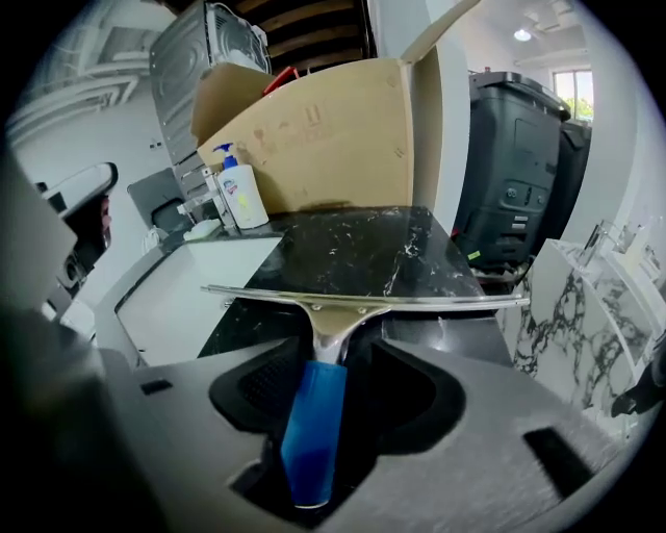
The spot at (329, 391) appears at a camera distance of 9 centimetres.
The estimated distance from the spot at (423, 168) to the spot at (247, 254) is 70 centimetres.
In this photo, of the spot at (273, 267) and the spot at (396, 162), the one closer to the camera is the spot at (273, 267).
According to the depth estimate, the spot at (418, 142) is 53 centimetres from the camera.
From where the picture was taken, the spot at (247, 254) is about 27 centimetres away.
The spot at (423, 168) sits 54 centimetres from the camera.
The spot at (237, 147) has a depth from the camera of 27 centimetres.
